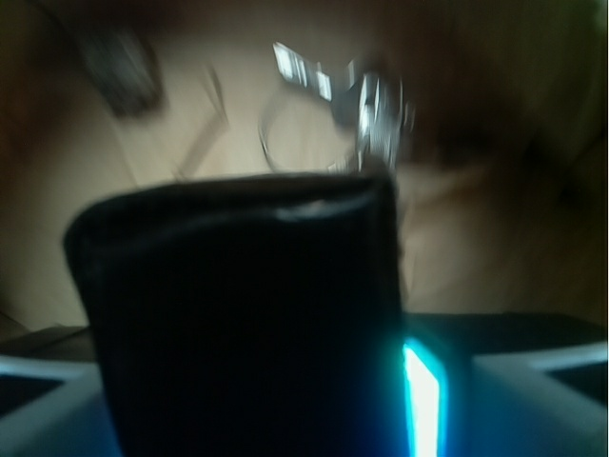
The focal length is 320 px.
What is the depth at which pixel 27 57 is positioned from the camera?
15.2 cm

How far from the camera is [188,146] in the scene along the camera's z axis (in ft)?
0.476

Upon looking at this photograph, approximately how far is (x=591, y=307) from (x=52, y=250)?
0.260 m

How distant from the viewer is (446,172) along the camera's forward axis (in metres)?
0.137

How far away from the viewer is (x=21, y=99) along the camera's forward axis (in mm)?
151

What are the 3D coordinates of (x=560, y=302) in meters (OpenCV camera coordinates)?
(0.123, 0.031, 0.132)

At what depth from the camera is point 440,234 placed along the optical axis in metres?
0.138

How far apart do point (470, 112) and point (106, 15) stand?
0.173 metres

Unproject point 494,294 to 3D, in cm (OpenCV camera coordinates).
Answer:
(9.1, 2.7, 13.5)

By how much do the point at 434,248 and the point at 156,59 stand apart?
0.152 m

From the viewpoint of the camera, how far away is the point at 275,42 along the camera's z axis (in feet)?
0.446

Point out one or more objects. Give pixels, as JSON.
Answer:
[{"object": "black box", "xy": [237, 314]}]

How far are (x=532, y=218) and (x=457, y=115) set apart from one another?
57 mm

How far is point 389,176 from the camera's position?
5.48 inches

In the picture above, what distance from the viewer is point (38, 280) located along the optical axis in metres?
0.149
